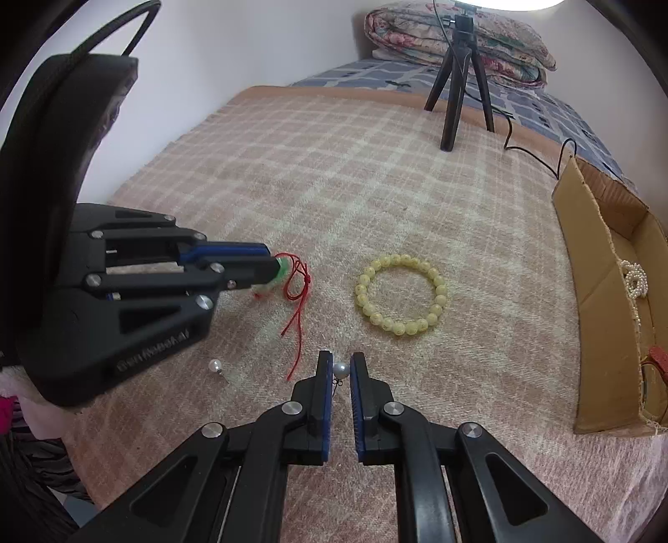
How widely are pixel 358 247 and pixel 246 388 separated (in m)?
0.12

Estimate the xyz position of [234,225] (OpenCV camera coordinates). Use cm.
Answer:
(-9.2, -5.8, 21.4)

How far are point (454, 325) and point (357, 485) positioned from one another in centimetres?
11.2

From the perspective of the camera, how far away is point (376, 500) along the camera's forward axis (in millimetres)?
103

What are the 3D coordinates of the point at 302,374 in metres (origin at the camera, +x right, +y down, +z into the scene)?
(-0.020, 0.049, 0.144)

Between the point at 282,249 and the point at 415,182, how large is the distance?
140mm

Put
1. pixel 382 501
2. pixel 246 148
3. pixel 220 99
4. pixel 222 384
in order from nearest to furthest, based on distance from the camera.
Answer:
pixel 382 501 < pixel 222 384 < pixel 246 148 < pixel 220 99

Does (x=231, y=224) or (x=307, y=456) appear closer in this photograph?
(x=307, y=456)

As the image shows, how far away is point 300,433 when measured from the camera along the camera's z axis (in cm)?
6.6

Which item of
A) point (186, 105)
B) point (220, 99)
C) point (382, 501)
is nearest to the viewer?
point (382, 501)

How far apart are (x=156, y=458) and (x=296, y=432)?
148 millimetres

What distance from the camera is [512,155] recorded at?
9.86 inches

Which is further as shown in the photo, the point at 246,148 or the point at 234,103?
the point at 234,103

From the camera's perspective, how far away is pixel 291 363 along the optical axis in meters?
0.15

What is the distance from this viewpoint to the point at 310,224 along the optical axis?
8.03 inches

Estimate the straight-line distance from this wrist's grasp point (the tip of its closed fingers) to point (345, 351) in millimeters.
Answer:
20

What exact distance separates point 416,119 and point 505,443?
39.5 centimetres

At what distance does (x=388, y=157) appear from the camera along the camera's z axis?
0.25 metres

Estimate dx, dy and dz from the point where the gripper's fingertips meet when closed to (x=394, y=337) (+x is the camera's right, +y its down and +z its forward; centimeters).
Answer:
(3.4, -0.8, 2.1)

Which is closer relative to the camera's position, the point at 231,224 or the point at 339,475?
the point at 339,475

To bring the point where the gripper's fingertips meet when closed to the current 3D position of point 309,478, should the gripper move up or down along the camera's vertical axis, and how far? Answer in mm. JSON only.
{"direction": "down", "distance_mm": 66}

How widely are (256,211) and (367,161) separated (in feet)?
0.42

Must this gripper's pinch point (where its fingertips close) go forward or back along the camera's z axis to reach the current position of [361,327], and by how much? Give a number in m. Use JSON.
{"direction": "forward", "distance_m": 0.026}

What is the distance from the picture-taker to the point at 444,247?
180 mm

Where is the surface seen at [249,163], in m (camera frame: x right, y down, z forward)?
(-0.105, -0.154, 0.271)

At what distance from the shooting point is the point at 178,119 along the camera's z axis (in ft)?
1.19

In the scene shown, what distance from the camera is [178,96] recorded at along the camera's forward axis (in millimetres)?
327
